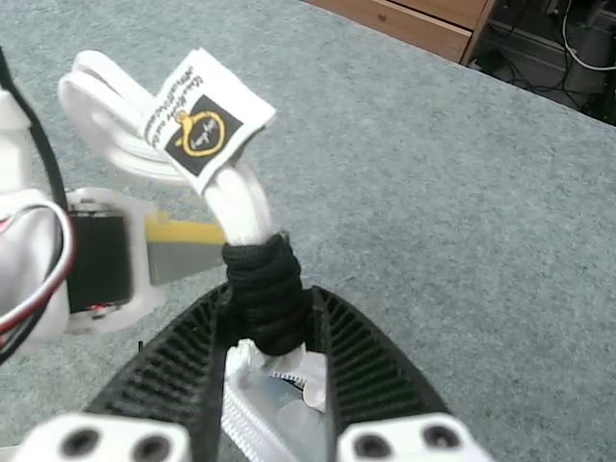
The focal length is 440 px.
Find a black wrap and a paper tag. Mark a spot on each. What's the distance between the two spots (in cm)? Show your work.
Black wrap: pixel (270, 305), depth ≈ 12.0 cm
Paper tag: pixel (206, 115), depth ≈ 11.4 cm
Offset across the image ≈ 5.3 cm
Depth offset = 12.0 - 11.4 = 0.6 cm
Distance = √(offset across the image² + depth offset²) = √(5.3² + 0.6²) = 5.3 cm
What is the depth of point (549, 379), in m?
0.337
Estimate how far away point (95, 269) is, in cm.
14.5
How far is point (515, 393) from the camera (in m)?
0.333
